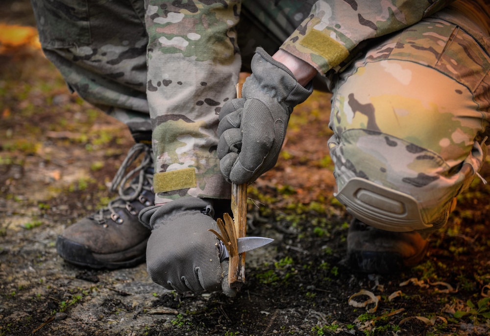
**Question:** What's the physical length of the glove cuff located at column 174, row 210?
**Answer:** About 8.9 cm, I think.

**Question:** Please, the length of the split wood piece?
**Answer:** It comes to about 24.1 cm.

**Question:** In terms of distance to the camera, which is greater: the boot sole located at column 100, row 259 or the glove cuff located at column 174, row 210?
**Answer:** The more distant is the boot sole.

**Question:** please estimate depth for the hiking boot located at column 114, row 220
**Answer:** The camera is 94.9 cm from the hiking boot located at column 114, row 220.

